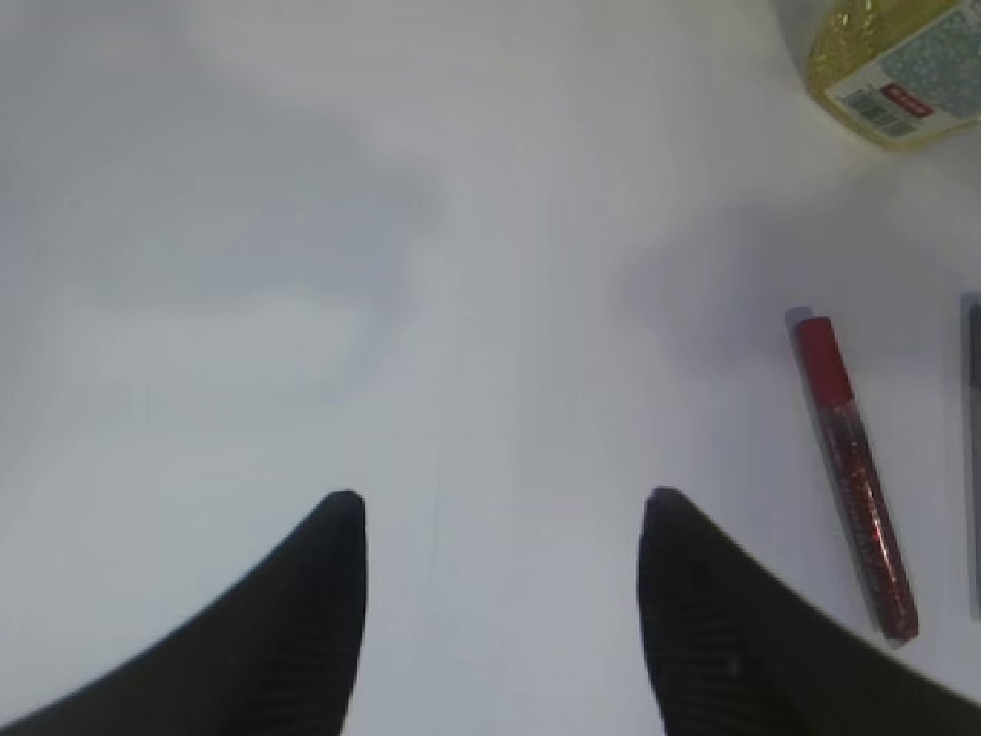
> If someone viewed this photo upside down, would the red tube look lower than the bottle at <894, 68> to them?
No
> After turning the picture upside down, would the bottle at <894, 68> end up nearer the bottom edge than the red tube?
Yes
> To come at the red tube from its side facing away from the gripper, should you approach it from its right or left, in the camera's view?
Right
> If a wipe transition reveals the image starting from the left edge, is the gripper revealed after or before the red tube?
Before
